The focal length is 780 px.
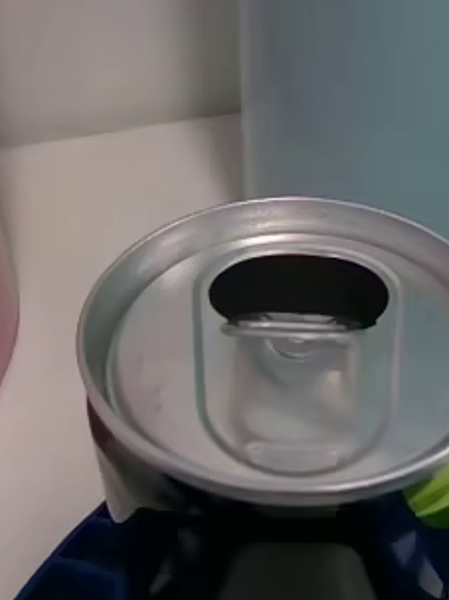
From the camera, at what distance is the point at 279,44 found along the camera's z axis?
0.592 feet

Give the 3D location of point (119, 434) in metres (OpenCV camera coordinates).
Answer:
(-0.012, 0.015, 0.093)

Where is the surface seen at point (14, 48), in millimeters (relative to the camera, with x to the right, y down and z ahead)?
(-74, -89, 278)

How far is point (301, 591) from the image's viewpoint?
0.094 m

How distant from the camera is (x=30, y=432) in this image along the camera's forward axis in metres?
0.212

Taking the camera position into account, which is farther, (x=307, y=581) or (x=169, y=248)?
(x=169, y=248)

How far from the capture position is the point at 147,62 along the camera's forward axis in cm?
29.4

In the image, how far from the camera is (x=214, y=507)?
3.52 inches

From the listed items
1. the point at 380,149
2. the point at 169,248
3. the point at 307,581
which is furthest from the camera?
the point at 380,149

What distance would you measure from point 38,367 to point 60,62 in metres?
0.121

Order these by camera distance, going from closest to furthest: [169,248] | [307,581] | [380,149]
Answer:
[307,581], [169,248], [380,149]

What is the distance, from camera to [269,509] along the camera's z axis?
0.087m

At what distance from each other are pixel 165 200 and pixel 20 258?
53mm

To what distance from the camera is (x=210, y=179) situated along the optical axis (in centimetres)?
28.5

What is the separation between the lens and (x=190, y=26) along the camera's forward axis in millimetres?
288

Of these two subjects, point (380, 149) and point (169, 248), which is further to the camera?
point (380, 149)

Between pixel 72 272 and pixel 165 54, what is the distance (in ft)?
0.316

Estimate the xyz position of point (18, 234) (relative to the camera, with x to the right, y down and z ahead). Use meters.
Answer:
(-0.068, -0.022, 0.268)

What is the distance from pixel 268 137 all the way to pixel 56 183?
4.21 inches

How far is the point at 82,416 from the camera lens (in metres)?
0.214

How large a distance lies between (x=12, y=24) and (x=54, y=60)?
0.063 feet

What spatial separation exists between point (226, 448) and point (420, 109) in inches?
3.79
